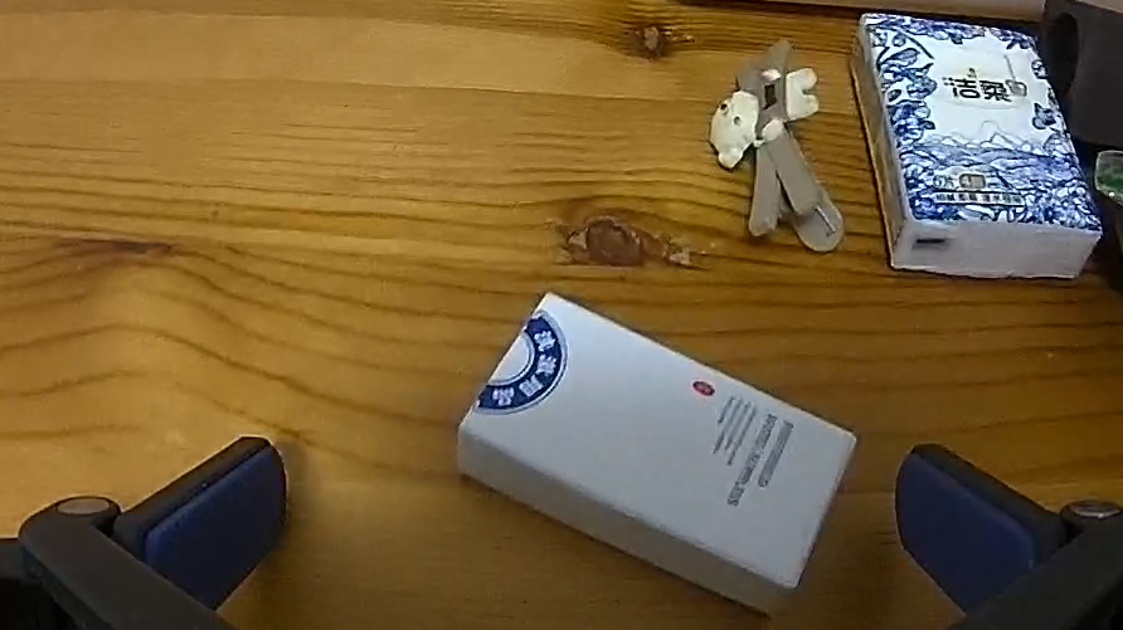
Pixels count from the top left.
white box pixel:
(659, 449)
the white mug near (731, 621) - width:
not in the image
wooden table visible:
true
